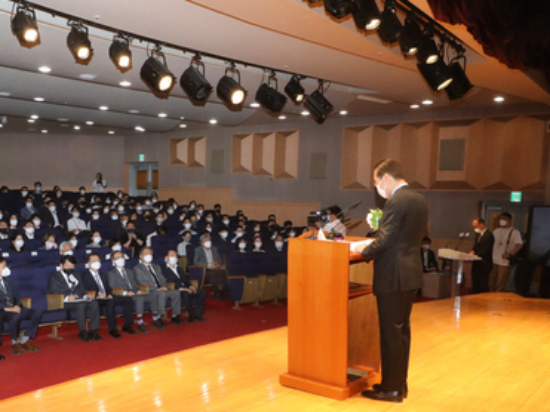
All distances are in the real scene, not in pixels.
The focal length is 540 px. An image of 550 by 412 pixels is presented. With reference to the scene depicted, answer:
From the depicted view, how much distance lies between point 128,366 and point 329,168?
39.2ft

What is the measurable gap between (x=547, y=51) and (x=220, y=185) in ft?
39.8

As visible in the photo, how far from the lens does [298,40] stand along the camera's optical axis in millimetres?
6972

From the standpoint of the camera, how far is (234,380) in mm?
3977

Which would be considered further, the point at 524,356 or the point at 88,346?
the point at 88,346

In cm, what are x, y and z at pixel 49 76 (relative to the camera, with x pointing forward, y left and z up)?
(980, 420, 242)

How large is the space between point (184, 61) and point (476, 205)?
25.9 feet

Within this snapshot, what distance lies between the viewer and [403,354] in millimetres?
3518

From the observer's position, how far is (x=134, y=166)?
20763 mm

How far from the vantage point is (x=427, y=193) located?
13.8 metres

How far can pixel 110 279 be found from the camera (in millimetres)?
6970

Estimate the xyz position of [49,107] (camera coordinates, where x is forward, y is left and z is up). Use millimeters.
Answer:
(13076, 5610, 2458)

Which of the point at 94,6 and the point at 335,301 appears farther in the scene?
the point at 94,6

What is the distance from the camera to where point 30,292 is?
245 inches

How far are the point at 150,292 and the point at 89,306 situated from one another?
941mm

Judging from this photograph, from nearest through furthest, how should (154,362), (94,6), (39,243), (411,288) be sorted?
1. (411,288)
2. (154,362)
3. (94,6)
4. (39,243)

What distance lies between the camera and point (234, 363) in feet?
14.4

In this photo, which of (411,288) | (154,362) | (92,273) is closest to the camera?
(411,288)

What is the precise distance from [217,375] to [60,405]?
3.91 ft

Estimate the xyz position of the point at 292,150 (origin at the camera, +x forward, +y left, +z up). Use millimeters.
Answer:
(16382, -480, 1641)

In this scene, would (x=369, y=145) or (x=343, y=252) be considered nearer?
(x=343, y=252)

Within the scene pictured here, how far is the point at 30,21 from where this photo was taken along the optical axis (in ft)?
18.5

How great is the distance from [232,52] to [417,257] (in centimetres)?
507
